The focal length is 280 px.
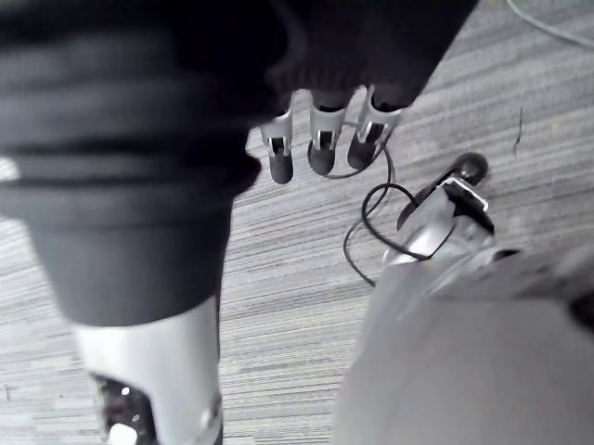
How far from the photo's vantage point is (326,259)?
63.3 cm

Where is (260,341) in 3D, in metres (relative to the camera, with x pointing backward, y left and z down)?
(-0.668, 0.072, 0.262)

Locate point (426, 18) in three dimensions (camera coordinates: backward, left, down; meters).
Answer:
(-0.068, -0.033, -0.051)

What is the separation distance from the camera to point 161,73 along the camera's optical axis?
3.8 centimetres

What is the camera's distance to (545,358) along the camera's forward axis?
0.311 feet

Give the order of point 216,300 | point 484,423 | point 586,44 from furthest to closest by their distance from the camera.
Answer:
point 586,44 > point 484,423 > point 216,300

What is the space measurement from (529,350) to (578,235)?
0.596m

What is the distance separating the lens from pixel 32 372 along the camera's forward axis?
33.61 inches

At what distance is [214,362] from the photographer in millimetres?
65

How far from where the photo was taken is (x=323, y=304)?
63.0 cm

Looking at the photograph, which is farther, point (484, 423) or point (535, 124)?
point (535, 124)

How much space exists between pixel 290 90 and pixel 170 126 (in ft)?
0.123

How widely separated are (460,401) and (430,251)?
0.813 feet

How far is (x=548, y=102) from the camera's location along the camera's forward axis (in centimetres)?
51.4

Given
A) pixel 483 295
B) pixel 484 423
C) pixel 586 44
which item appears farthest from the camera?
pixel 586 44

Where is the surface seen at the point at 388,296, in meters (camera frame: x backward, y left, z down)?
(-0.233, -0.081, 0.054)

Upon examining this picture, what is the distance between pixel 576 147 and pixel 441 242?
16.44 inches

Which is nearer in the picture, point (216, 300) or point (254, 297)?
point (216, 300)

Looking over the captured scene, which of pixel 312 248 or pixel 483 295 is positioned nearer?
pixel 483 295

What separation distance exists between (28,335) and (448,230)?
1.191 m

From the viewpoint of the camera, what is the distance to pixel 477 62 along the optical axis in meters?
0.551

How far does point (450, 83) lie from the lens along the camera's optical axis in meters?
0.565

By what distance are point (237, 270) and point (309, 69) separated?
0.650 m
